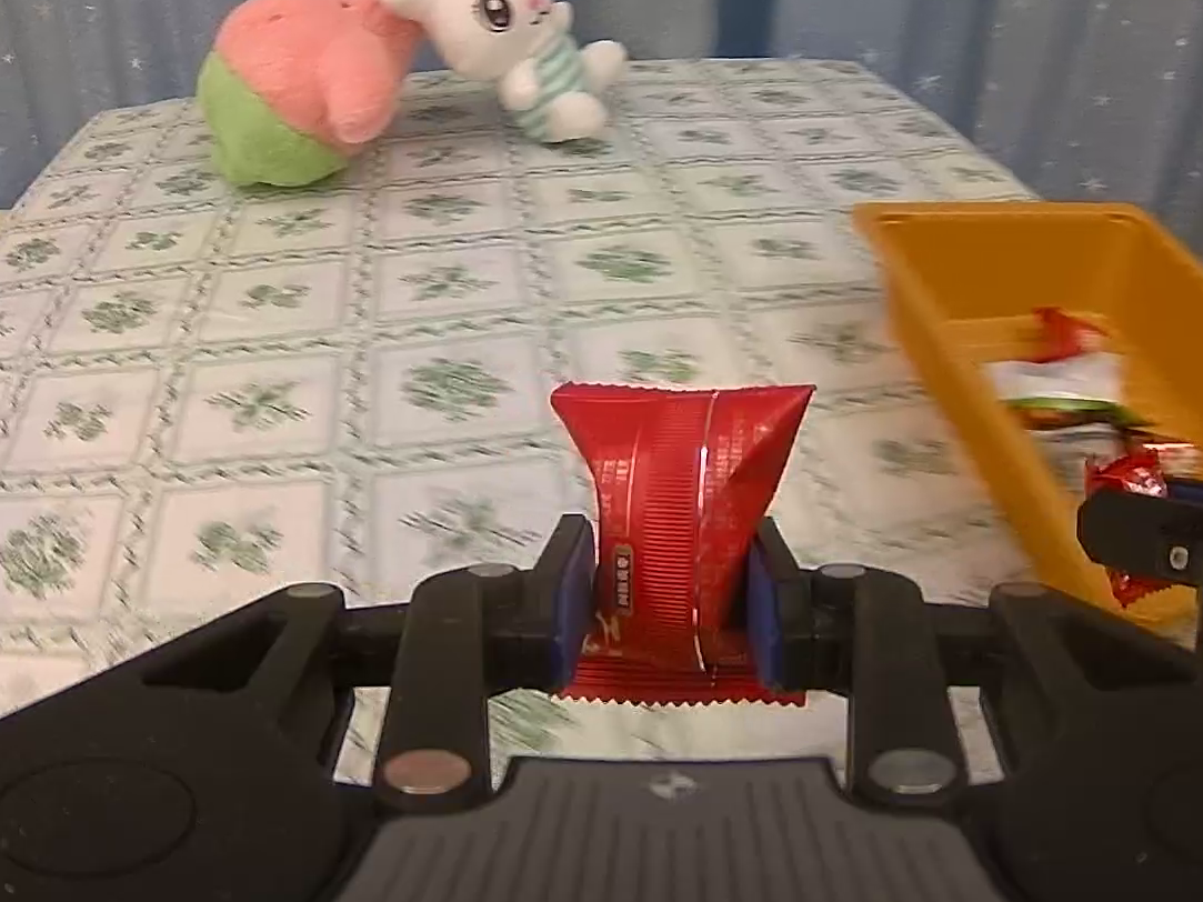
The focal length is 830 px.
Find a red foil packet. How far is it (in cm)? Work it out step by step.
Position in the image: (682, 485)
Edges: (679, 705), (682, 390)
Size in pixels = sqrt((682 - 679)^2 + (705 - 390)^2) = 315 px
Physical size ≈ 5.6 cm
Depth = focal length * physical size / size in pixels = 830 * 5.6 / 315 = 14.8 cm
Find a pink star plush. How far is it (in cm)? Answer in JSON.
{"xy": [304, 74], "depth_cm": 47.3}
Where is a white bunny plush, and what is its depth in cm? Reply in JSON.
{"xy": [515, 41], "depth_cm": 54.9}
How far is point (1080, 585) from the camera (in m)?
0.25
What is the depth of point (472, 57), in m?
0.54
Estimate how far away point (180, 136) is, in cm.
61.0
